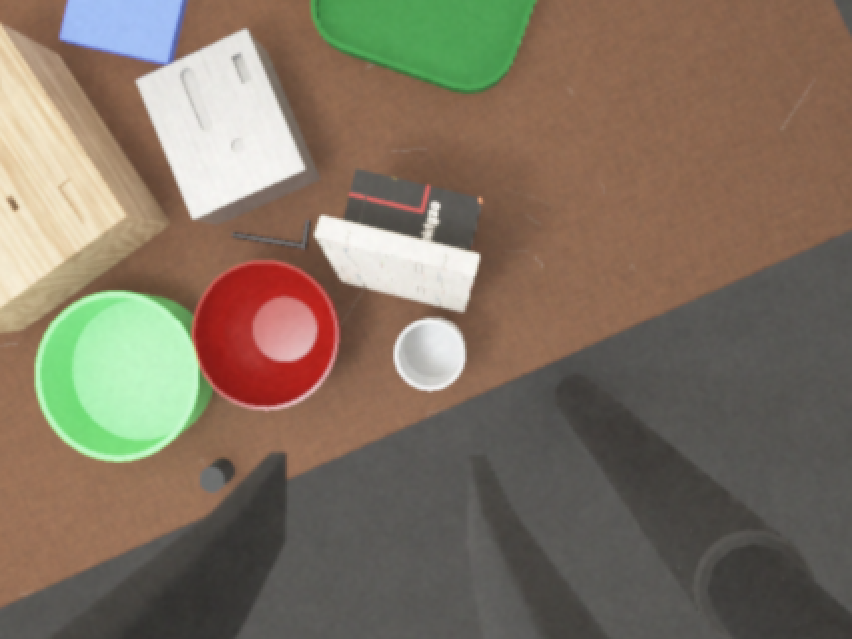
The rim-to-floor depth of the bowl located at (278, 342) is 49 mm.
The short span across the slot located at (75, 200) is 11 mm.
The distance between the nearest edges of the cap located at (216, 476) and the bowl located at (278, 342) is 68 mm.
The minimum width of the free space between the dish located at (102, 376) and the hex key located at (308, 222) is 73 mm.
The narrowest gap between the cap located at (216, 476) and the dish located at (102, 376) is 35 mm.
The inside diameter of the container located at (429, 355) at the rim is 48 mm.
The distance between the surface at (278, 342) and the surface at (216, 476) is 117 mm.
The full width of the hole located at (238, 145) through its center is 12 mm.
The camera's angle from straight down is 6°.
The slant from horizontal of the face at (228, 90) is 0°.
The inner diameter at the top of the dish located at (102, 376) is 125 mm.
